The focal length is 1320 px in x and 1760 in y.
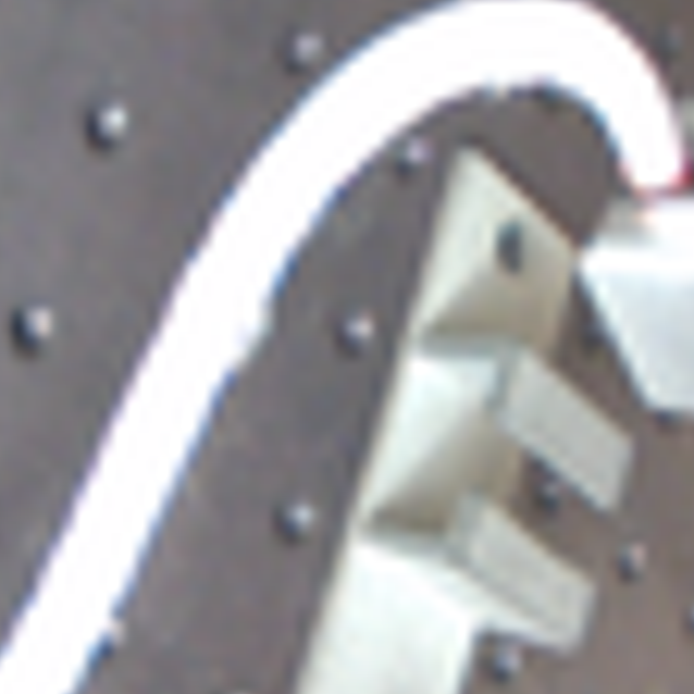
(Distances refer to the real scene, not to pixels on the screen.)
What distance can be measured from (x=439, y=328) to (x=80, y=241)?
0.064m

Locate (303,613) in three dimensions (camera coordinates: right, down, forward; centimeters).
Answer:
(-0.7, 3.2, 20.7)

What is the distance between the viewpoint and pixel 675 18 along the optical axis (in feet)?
0.842

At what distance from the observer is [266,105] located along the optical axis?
0.201 meters

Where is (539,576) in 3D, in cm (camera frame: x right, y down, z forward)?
(2.9, 2.6, 19.8)

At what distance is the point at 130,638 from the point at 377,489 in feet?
0.150

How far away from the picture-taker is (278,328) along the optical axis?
20.3 cm

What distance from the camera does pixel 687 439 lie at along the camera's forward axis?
26.1 centimetres

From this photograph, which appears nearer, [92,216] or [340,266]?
[92,216]

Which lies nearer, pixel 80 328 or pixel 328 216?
pixel 80 328

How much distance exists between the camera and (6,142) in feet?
0.579

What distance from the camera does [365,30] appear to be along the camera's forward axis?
0.212 metres

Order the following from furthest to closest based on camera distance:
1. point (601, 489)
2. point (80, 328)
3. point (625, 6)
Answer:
point (625, 6) → point (601, 489) → point (80, 328)

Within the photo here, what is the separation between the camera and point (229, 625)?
0.199 m

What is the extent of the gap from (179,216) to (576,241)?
83mm

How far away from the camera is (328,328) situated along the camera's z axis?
20.9 cm

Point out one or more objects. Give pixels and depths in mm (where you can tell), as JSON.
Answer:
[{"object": "white cable", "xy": [154, 452]}, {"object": "fixture", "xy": [464, 539], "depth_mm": 190}]

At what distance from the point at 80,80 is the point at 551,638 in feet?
0.318
